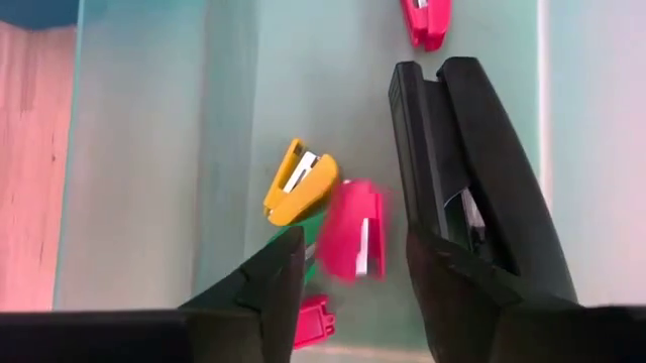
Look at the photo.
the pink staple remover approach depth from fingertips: 0.016 m.
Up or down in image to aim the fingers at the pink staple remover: Down.
